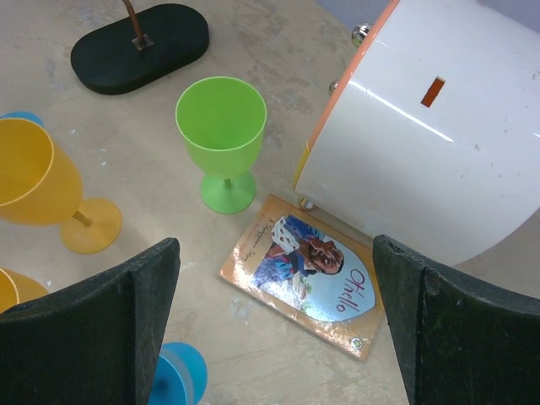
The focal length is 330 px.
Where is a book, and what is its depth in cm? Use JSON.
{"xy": [289, 261], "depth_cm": 41.7}
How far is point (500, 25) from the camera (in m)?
0.26
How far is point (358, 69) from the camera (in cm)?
24.0
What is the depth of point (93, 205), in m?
0.43
